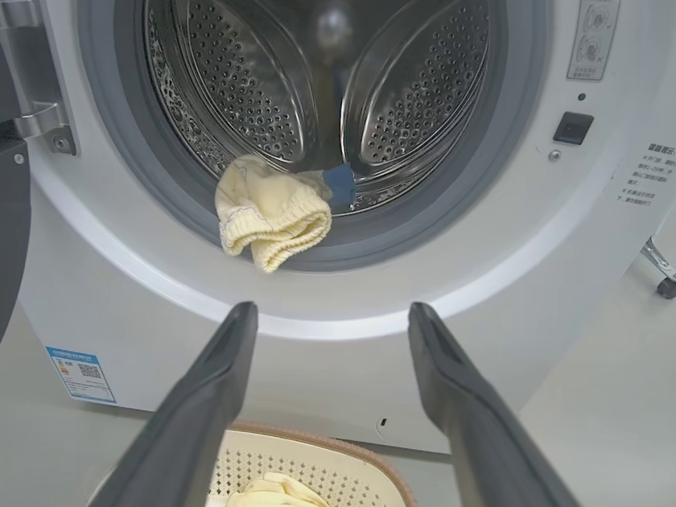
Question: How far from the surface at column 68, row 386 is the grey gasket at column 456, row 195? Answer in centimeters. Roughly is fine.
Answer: The 3D distance between the grey gasket at column 456, row 195 and the surface at column 68, row 386 comes to 53 cm.

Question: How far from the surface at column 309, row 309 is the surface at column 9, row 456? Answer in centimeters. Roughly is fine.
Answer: The 3D distance between the surface at column 9, row 456 and the surface at column 309, row 309 comes to 44 cm.

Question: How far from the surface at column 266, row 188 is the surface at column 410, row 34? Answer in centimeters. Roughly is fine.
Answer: The 3D distance between the surface at column 410, row 34 and the surface at column 266, row 188 comes to 18 cm.

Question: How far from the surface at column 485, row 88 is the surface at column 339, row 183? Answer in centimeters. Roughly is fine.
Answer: The 3D distance between the surface at column 339, row 183 and the surface at column 485, row 88 comes to 17 cm.

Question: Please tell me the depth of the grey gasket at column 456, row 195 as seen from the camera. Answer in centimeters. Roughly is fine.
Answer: In this image, the depth of the grey gasket at column 456, row 195 is roughly 32 cm.

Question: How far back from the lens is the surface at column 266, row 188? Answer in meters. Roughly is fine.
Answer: The surface at column 266, row 188 is at a depth of 0.36 m.

